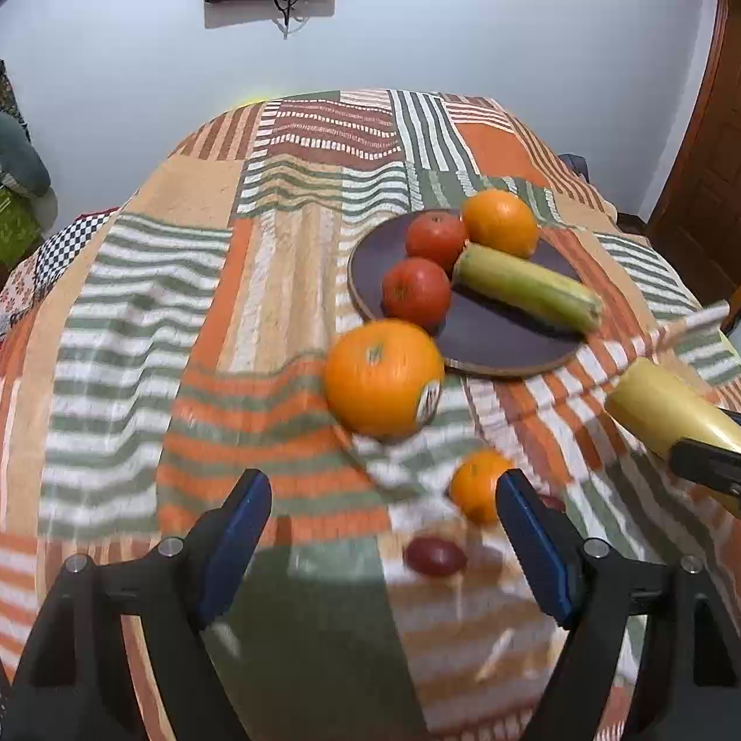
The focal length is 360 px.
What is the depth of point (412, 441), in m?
0.19
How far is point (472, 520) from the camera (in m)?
0.15
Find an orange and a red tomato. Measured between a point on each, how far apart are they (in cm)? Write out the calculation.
Orange: at (382, 378), depth ≈ 17.1 cm
Red tomato: at (414, 287), depth ≈ 22.1 cm
Offset across the image ≈ 6.0 cm
Depth offset = 22.1 - 17.1 = 5.0 cm
Total distance = sqrt(offset across the image^2 + depth offset^2) = sqrt(6.0^2 + 5.0^2) = 7.8 cm
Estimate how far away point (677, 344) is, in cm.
25.7
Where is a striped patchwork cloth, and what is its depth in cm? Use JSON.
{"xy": [166, 367], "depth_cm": 20.1}
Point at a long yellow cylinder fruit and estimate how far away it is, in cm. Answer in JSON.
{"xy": [516, 282], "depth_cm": 23.6}
